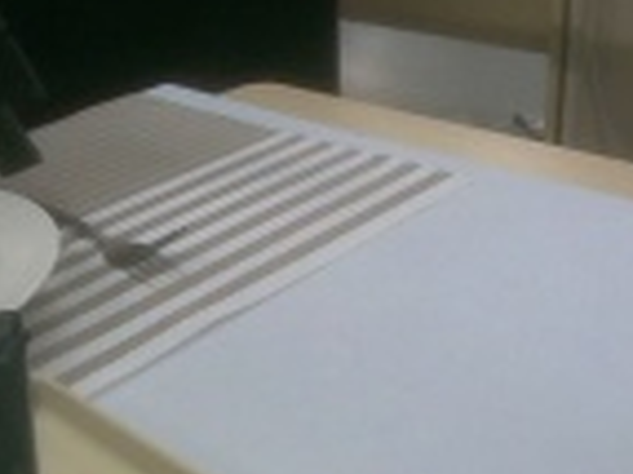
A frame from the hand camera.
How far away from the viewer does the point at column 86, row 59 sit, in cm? 92.5 cm.
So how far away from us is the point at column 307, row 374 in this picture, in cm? That's 39.0 cm.
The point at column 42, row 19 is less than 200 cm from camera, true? Yes.
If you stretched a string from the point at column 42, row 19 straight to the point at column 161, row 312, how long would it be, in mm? Approximately 519 mm.
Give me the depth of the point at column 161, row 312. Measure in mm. About 443 mm.
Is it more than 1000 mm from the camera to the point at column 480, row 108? Yes.
